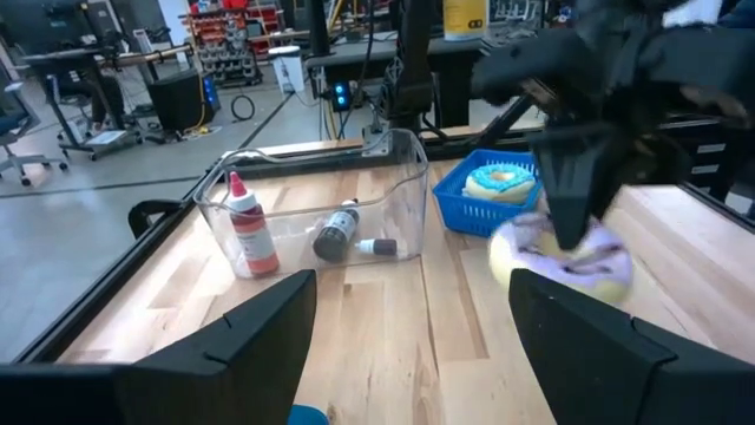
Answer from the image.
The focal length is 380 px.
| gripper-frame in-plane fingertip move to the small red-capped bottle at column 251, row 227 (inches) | 5.9 left / 3.7 down |
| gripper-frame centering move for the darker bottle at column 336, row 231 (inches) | 2.3 left / 4.0 down |
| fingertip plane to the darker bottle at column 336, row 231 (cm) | 28.9 |
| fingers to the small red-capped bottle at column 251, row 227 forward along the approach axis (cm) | 28.2 |
